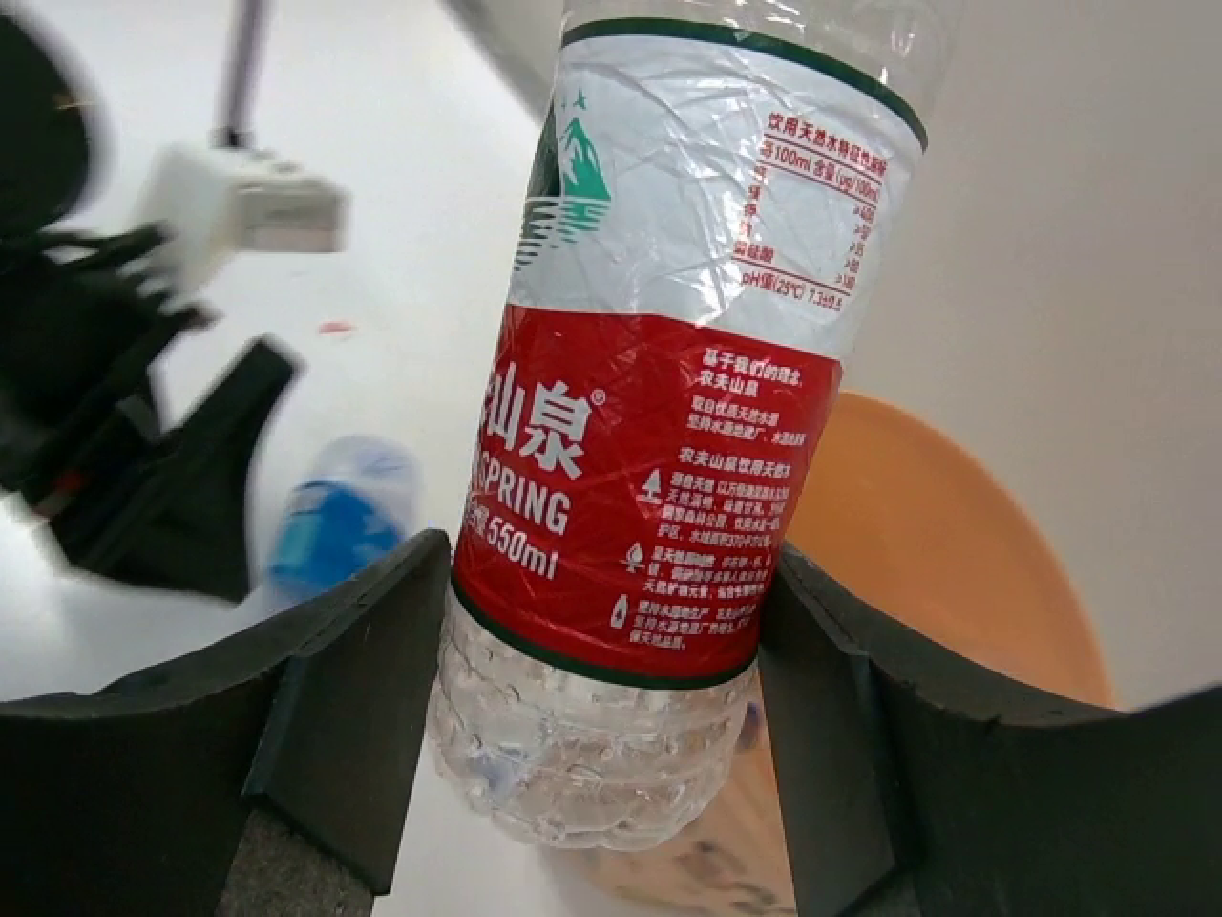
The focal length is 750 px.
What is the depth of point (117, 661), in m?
0.387
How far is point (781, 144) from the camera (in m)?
0.099
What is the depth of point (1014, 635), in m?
0.384
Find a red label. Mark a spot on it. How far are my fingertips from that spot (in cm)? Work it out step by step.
Where the fingertips would meet: at (598, 549), depth ~ 14.9 cm
Red label: at (640, 478), depth ~ 10.7 cm
Ahead = object depth - fingertip depth = 10.7 - 14.9 = -4.2 cm
Right of the fingertips ~ 0.8 cm
Down from the fingertips ~ -1.5 cm
Straight-line distance = sqrt(ahead**2 + right**2 + down**2) = sqrt((-4.2)**2 + 0.8**2 + (-1.5)**2) = 4.5 cm
